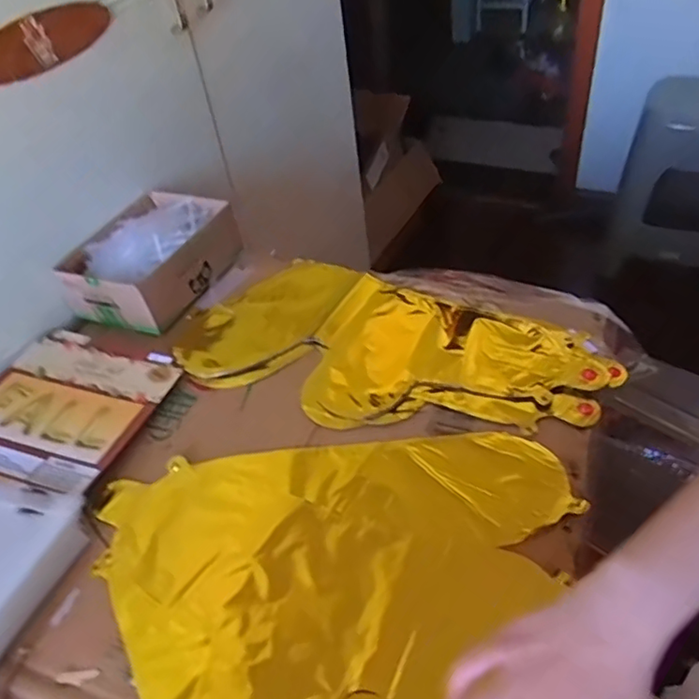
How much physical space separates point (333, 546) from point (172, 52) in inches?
26.87

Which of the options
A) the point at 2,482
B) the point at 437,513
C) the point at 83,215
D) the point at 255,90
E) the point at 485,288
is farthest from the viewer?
the point at 255,90

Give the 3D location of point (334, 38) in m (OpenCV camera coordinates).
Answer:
(-0.026, -0.623, 1.223)

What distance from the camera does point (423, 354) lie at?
2.046ft

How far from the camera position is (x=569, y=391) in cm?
57.0

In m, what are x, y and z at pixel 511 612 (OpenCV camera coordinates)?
(0.118, 0.190, 0.428)

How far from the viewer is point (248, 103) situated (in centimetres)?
131.2

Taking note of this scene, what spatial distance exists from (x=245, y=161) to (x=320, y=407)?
93.5 cm

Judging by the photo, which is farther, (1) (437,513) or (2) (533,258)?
(2) (533,258)

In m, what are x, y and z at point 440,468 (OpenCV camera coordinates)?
(0.081, 0.104, 0.521)

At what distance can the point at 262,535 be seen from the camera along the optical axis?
0.495 m

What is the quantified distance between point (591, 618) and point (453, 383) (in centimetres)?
28.8

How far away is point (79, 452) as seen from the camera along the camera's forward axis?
571mm

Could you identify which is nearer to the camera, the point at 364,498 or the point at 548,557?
the point at 548,557

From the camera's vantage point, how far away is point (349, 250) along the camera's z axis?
1.471 metres

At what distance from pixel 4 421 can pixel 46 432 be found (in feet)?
0.185

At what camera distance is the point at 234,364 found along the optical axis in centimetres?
66.1

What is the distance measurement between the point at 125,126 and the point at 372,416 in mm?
591

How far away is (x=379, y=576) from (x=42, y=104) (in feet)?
2.509

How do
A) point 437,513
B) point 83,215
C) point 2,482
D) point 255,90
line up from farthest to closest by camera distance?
point 255,90 > point 83,215 > point 2,482 > point 437,513

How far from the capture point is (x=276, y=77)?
127.9cm

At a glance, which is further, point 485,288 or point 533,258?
point 533,258

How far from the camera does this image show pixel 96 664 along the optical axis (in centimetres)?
44.2
